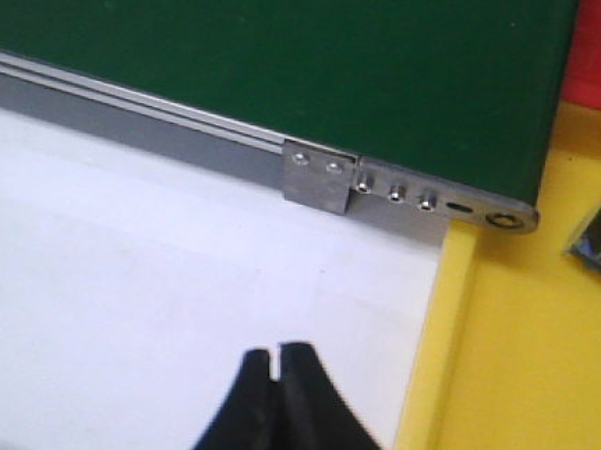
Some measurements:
From the lens, the surface at (530,254) is about 359 millimetres away.
In this image, the depth of the surface at (467,205) is roughly 301 millimetres.
Measured from the camera, the yellow tray located at (557,440) is 328 millimetres away.
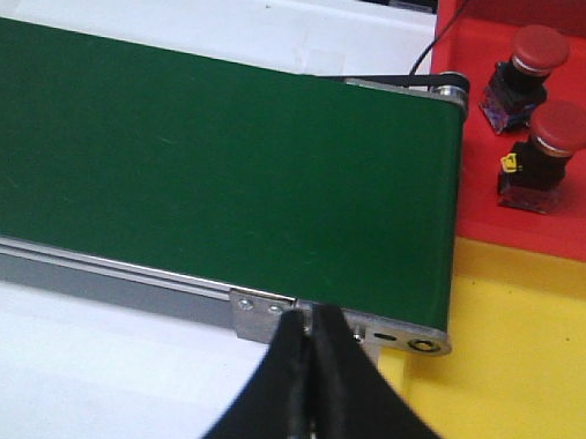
From the lens, the green conveyor belt located at (184,155) is about 329 millimetres away.
In this image, the depth of the yellow tray located at (541,386) is roughly 335 millimetres.
Measured from the camera, the surface at (275,302) is 290 millimetres away.
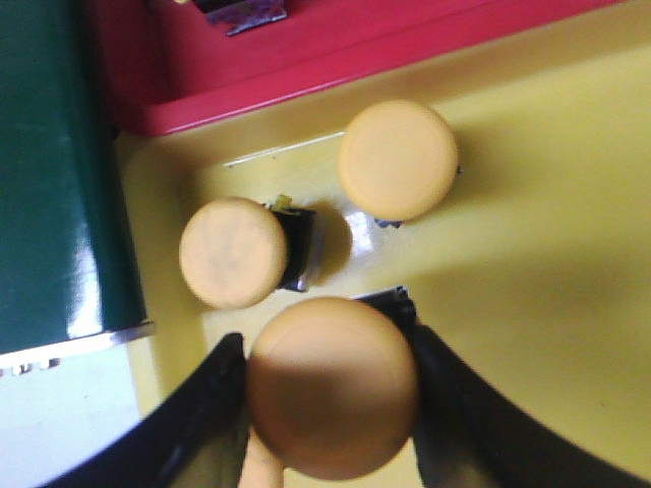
From the lens, the yellow tray located at (549,234) is about 224 millimetres away.
In this image, the depth of the yellow button located at (333,390) is roughly 97 millimetres.
Measured from the camera, the surface at (498,400) is 82 millimetres away.
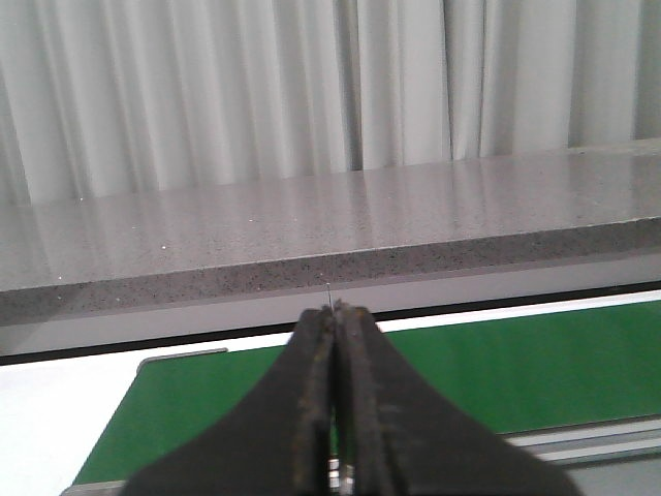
From the lens, the green conveyor belt located at (455,363) is about 394 millimetres away.
In this image, the depth of the surface at (161,66) is roughly 1018 millimetres.
Measured from the camera, the surface at (450,110) is 1065 millimetres away.
